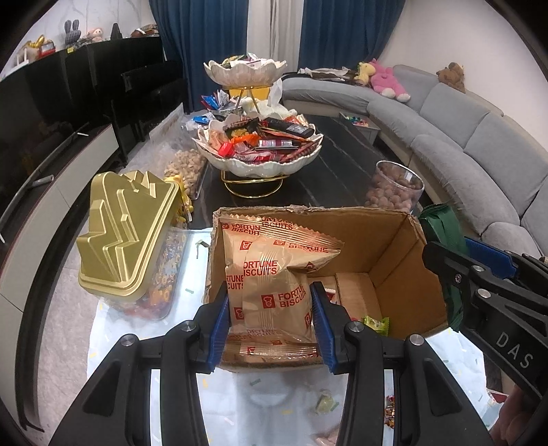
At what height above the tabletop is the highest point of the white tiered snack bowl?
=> Approximately 26.2 cm.
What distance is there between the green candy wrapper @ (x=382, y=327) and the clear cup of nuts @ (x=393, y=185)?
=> Approximately 21.6 cm.
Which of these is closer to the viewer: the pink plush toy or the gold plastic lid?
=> The gold plastic lid.
